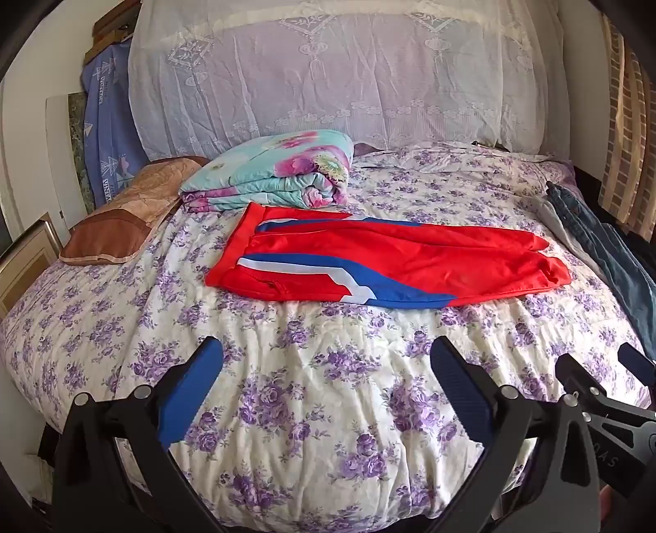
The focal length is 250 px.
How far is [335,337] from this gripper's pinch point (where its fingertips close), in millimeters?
149

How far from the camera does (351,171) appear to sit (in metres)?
0.770

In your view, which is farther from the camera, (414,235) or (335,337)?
(414,235)

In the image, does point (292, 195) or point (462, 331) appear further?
point (292, 195)

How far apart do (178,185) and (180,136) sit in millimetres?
324

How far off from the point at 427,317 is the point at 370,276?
0.102 meters

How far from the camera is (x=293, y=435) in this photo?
18.8cm

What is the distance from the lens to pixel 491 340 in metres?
0.262

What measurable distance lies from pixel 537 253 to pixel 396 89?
2.317 feet

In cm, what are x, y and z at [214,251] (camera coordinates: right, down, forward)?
(-21.0, -3.5, 44.5)

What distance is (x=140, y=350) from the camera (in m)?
0.246

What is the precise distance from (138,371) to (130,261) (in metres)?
0.323

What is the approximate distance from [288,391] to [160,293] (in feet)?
0.886

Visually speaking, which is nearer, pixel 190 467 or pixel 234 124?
pixel 190 467

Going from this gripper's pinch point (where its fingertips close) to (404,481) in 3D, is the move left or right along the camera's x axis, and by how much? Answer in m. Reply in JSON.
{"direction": "right", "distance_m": 0.066}

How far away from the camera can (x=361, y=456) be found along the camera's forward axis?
0.555 feet

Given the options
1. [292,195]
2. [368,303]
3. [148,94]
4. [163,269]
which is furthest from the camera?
[148,94]

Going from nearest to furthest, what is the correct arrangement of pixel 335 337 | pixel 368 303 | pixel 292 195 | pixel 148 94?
pixel 335 337 < pixel 368 303 < pixel 292 195 < pixel 148 94

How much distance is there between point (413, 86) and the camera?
671 millimetres

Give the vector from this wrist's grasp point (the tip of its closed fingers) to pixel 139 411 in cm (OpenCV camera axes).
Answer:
(-5.7, 0.9, -7.8)

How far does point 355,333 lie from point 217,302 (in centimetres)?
20.0

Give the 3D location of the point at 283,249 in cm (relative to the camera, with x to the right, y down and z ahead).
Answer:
(-7.1, -3.4, 42.4)

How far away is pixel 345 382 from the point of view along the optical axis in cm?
22.4

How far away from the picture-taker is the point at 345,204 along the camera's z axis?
0.568 m

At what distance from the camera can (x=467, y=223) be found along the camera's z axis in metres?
0.508

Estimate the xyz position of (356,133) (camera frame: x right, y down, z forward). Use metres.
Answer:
(0.111, -0.497, 0.828)

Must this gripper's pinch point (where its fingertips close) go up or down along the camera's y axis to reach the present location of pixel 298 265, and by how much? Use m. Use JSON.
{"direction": "up", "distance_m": 0.041}
